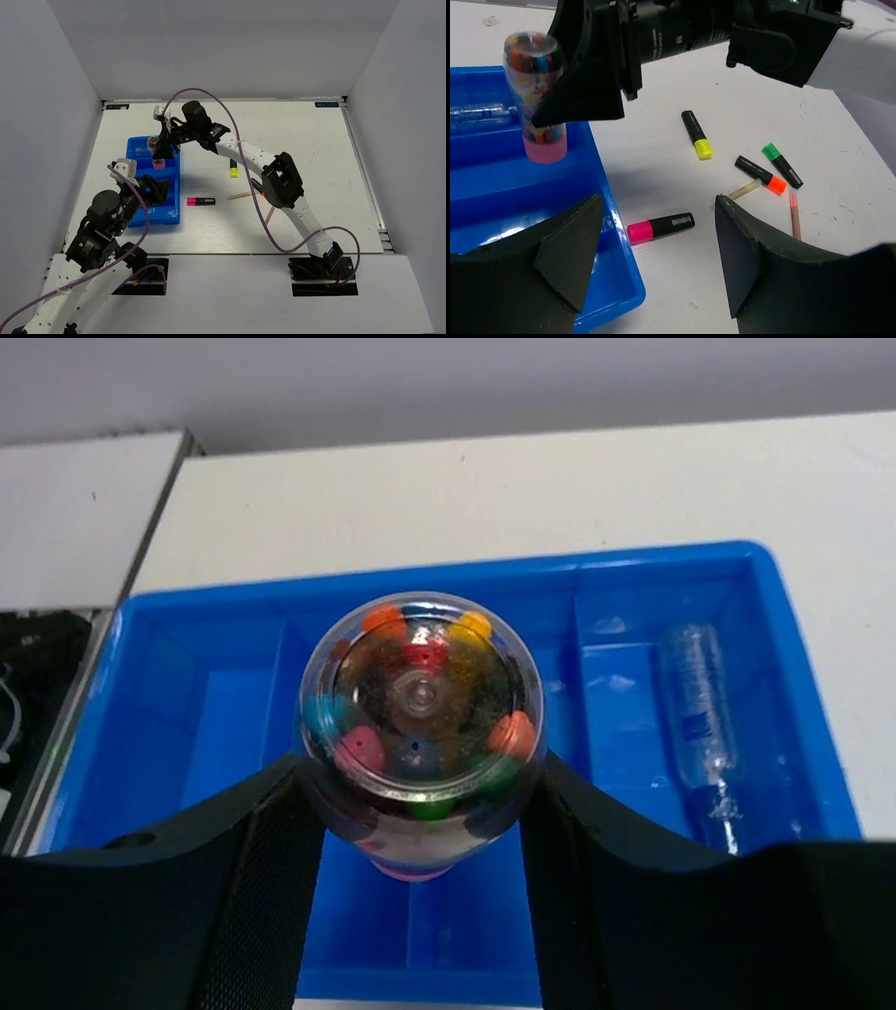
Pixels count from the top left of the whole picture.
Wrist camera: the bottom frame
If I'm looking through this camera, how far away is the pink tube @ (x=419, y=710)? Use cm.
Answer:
9.2 cm
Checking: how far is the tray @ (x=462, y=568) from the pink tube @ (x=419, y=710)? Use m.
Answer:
0.200 m
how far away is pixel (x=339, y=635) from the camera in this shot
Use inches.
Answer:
3.9 in
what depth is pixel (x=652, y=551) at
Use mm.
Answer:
268 mm
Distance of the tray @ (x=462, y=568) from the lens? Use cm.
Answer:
28.1 cm
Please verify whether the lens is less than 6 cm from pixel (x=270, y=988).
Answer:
no
